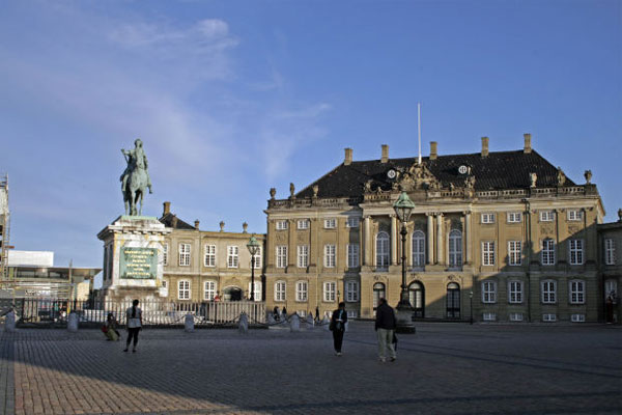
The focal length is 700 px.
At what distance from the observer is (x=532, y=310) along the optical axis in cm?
6338

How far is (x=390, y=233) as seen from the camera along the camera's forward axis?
2719 inches

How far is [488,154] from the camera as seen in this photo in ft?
234

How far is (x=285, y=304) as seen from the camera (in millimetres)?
73312

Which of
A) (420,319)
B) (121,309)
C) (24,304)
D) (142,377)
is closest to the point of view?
(142,377)

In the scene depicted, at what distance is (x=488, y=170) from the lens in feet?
227

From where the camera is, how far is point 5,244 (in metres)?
68.2

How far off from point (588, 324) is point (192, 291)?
133ft

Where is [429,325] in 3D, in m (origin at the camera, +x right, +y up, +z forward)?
(8.57, -8.49, 50.72)

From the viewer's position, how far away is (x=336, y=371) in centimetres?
1549

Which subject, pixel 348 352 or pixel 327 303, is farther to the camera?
pixel 327 303

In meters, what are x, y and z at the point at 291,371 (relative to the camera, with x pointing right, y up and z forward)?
(-0.42, -3.58, 15.33)

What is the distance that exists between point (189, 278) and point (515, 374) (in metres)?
64.0

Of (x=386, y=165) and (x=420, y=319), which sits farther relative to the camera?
(x=386, y=165)

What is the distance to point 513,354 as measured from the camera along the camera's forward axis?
69.5ft

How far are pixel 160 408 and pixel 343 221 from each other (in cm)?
6178

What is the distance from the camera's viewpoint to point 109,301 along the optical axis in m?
30.0

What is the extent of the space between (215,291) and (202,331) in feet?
150

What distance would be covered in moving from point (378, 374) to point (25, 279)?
62.1 m

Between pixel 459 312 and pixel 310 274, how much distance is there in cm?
1585

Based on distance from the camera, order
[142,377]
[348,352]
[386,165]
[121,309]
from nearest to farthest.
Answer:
1. [142,377]
2. [348,352]
3. [121,309]
4. [386,165]

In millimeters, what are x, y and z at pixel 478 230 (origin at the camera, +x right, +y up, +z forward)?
(15811, -2203, 66375)

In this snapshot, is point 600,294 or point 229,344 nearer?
point 229,344
